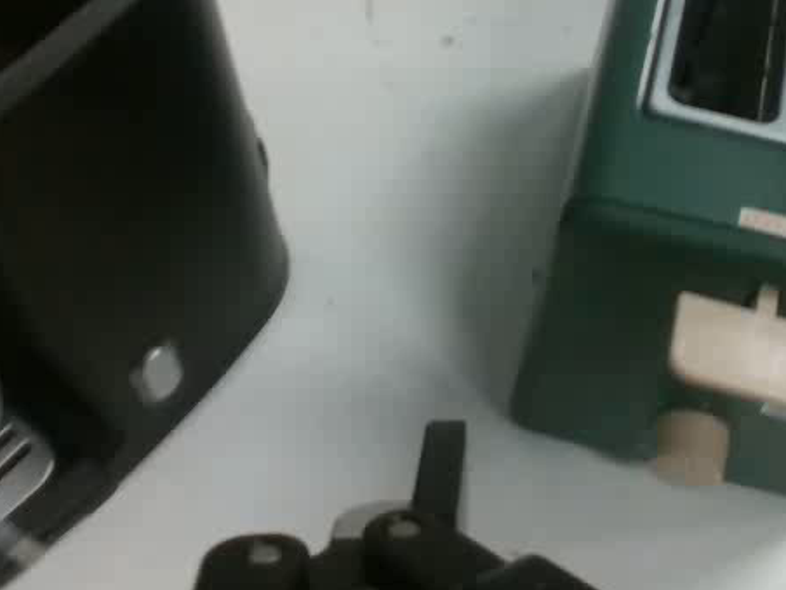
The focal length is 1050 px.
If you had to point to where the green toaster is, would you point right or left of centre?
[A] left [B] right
B
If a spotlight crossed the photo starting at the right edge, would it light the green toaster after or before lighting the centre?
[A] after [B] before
B
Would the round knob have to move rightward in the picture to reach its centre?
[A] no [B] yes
A
